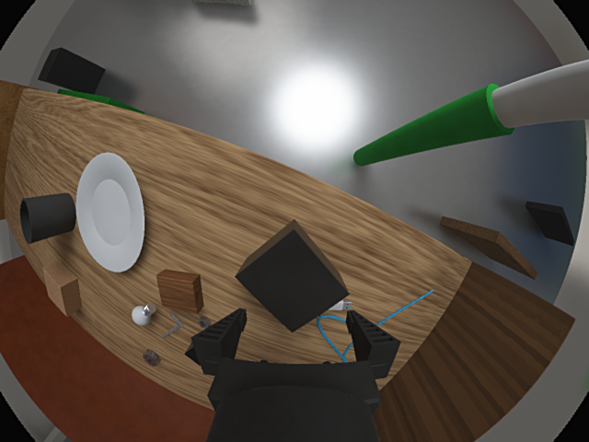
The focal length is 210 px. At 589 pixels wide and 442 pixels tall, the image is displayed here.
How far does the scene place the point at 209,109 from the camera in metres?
0.976

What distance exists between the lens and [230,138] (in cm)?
100.7

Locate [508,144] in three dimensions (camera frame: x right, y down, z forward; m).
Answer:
(1.681, -0.604, 0.966)

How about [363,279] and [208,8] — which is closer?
[363,279]

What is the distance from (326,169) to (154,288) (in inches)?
36.64

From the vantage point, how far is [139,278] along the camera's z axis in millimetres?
257

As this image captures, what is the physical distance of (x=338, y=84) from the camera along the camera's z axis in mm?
952

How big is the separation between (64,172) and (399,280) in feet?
2.019

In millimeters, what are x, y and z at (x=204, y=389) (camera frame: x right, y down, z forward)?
(-178, 332, 299)

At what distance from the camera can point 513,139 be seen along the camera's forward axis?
955 millimetres

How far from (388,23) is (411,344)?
1.664 metres

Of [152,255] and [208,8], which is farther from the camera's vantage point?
[208,8]

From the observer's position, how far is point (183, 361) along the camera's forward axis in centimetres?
28.5

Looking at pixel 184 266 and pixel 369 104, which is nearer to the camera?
pixel 184 266

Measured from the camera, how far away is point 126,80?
91.5cm

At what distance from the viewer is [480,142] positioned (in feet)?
3.212

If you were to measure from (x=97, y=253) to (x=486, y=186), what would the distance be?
1.865 meters
